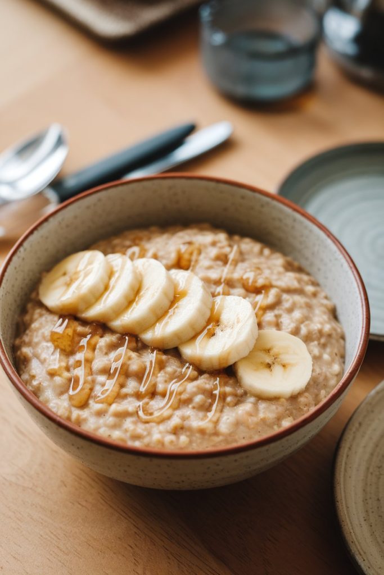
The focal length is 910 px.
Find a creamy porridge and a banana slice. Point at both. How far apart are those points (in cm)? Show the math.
Creamy porridge: at (164, 376), depth ~ 35.5 cm
Banana slice: at (181, 313), depth ~ 36.3 cm
Difference across the image ~ 2.5 cm
Depth difference = 36.3 - 35.5 = 0.8 cm
Distance = sqrt(difference across the image**2 + depth difference**2) = sqrt(2.5**2 + 0.8**2) = 2.6 cm
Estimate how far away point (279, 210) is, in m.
0.404
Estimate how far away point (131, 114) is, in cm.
53.5
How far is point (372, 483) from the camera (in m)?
0.358
